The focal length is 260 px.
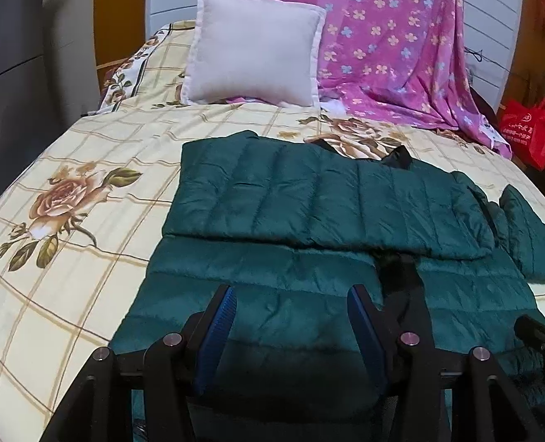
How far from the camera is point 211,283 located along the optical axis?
7.90 inches

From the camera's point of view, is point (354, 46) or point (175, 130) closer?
point (175, 130)

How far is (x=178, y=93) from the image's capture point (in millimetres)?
677

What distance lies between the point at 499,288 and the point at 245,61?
749mm

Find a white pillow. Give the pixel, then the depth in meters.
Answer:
(251, 55), 0.607 meters

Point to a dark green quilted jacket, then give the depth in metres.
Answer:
(292, 278), 0.208 metres

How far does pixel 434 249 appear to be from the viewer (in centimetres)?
22.1

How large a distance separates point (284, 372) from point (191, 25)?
1074 mm

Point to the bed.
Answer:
(65,216)

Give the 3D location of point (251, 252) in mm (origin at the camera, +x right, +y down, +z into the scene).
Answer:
(-19, 28, 227)

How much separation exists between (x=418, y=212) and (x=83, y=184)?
50.7 centimetres

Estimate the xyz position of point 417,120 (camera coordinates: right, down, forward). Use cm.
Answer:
(51.1, -36.6, 75.2)

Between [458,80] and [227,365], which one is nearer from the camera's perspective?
[227,365]

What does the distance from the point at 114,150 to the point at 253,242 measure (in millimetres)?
399

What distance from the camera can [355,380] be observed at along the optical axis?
0.465 ft

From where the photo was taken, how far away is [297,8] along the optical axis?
58.5 cm

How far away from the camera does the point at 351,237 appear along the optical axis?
22.3cm

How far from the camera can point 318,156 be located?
306mm

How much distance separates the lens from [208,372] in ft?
0.24

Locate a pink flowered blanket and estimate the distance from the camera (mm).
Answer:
(396, 38), 671 mm

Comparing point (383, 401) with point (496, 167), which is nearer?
point (383, 401)
